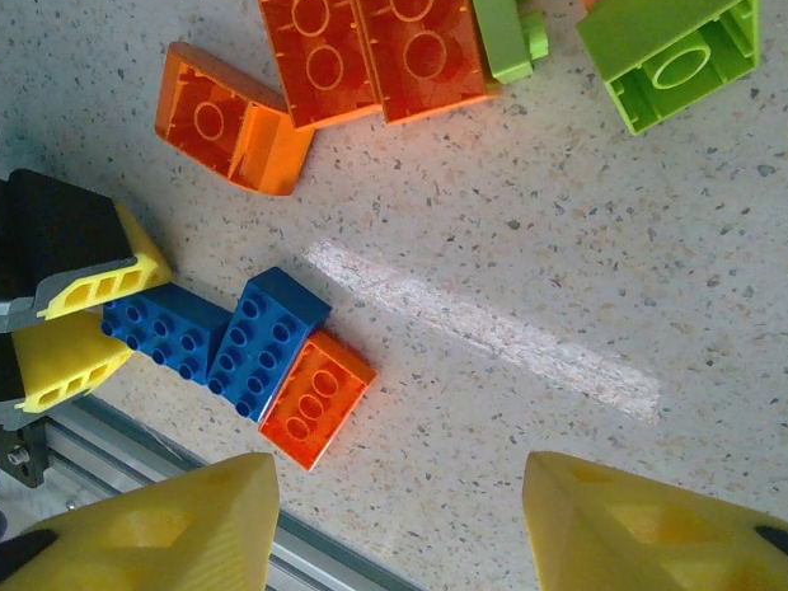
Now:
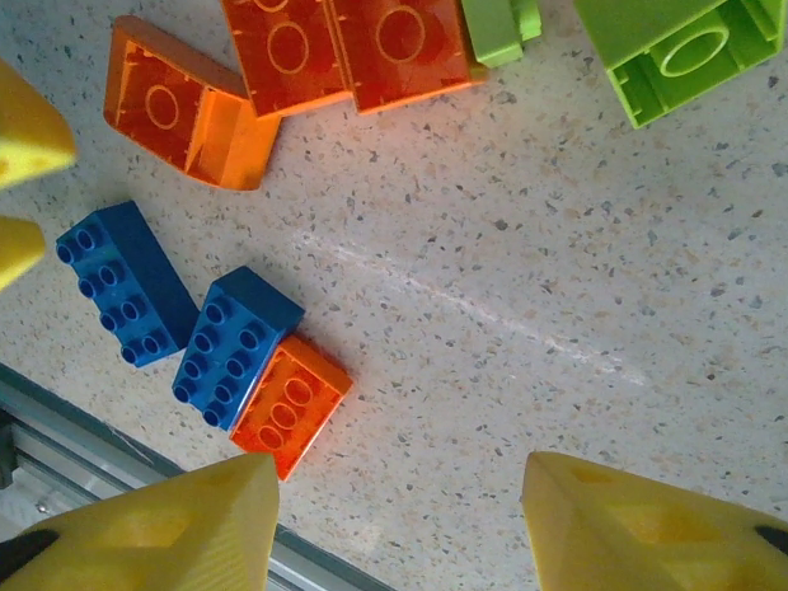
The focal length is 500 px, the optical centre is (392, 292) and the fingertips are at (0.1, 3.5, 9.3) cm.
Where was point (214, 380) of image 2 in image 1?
[247, 372]
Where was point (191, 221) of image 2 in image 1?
[227, 226]
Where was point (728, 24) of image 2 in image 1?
[710, 43]
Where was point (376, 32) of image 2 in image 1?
[403, 53]
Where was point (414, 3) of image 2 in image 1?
[437, 27]
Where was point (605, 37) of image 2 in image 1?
[603, 54]
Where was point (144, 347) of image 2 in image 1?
[181, 345]
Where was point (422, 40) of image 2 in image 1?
[443, 59]
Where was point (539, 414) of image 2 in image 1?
[551, 402]
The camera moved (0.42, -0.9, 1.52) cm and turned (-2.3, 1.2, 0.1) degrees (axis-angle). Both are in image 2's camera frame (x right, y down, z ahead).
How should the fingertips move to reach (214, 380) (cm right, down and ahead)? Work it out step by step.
Same point in image 1: (247, 372)
Lens distortion: small
With the camera's turn undone = (247, 372) rotated by (2.3, -1.2, -0.1) degrees = (237, 352)
Disparity in y = 352 - 380 = -28 px
Pixels from centre = 352 - 292 = 60 px
Depth = (focal length × move down - pixels from centre × move ahead) / disparity = (500 × (-0.9) - 60 × 1.52) / (-28) = (-450 - 91.2) / (-28) = -541.2 / (-28) = 19.3 cm
Right of the camera = (x - centre x) × depth / focal length = (214 - 392) × 19.3 / 500 = -6.9 cm
Down from the camera = (y - centre y) × depth / focal length = (380 - 292) × 19.3 / 500 = 3.4 cm
Offset = (right, down, depth) - fingertips = (-6.9, 3.4, 19.3) - (0.1, 3.5, 9.3) = (-7.0, -0.1, 10.0) cm
Between the fingers? no
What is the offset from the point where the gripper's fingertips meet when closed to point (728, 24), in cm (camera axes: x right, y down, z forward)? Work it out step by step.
Same point in image 1: (710, 43)
Lens distortion: small
With the camera's turn undone = (710, 43) rotated by (2.3, -1.2, -0.1) degrees = (702, 20)
Disparity in x = 702 - 728 = -26 px
Pixels from centre = 702 - 392 = 310 px
Depth = (focal length × move right - pixels from centre × move ahead) / disparity = (500 × 0.42 - 310 × 1.52) / (-26) = (210 - 471.2) / (-26) = -261.2 / (-26) = 10.0 cm
Right of the camera = (x - centre x) × depth / focal length = (728 - 392) × 10.0 / 500 = 6.7 cm
Down from the camera = (y - centre y) × depth / focal length = (24 - 292) × 10.0 / 500 = -5.4 cm
Offset = (right, down, depth) - fingertips = (6.7, -5.4, 10.0) - (0.1, 3.5, 9.3) = (6.6, -8.9, 0.7) cm
Between the fingers? no
